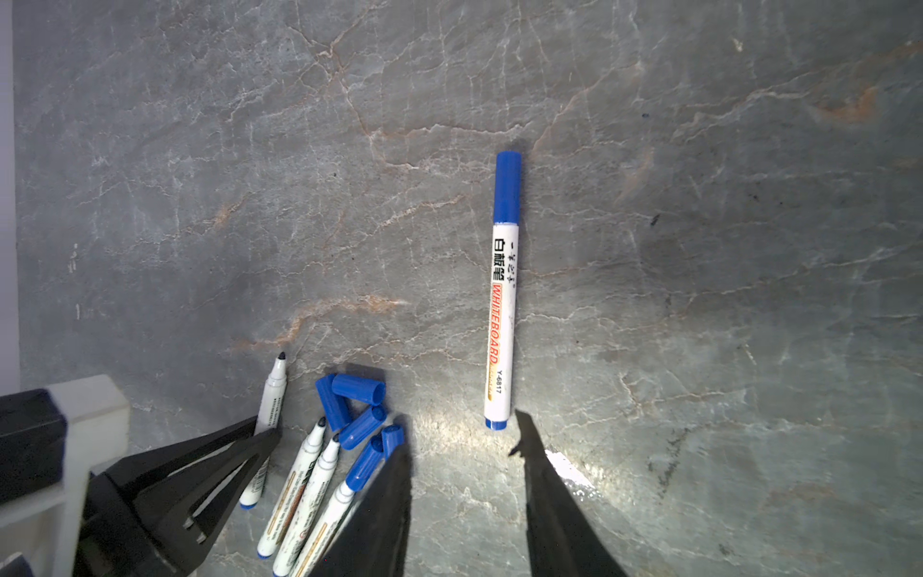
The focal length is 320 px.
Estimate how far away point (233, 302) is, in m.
0.265
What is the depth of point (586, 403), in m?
0.166
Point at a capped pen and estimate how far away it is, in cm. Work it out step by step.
Position in the image: (504, 300)
Opposite edges: (496, 430), (509, 151)
Size in the image = sqrt((509 - 496)**2 + (430 - 151)**2) = 279 px
Physical size ~ 13.6 cm
Depth = focal length * physical size / size in the image = 320 * 13.6 / 279 = 15.6 cm
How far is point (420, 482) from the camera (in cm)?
20.5
